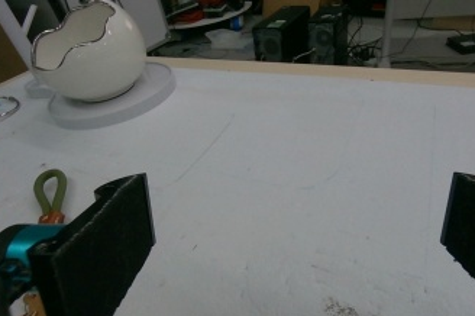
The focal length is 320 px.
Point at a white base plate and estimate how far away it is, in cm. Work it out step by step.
Pixel: (77, 115)
Endpoints: (54, 120), (174, 78)
Size in the image = √((174 − 54)² + (120 − 78)²) = 127 px
True size ≈ 15.7 cm
Depth = focal length × true size ÷ size in the image = 320 × 15.7 ÷ 127 = 39.6 cm
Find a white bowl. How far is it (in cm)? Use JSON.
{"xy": [87, 54], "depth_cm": 34.2}
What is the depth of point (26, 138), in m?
0.381
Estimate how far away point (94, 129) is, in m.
0.374
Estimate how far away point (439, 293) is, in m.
0.179
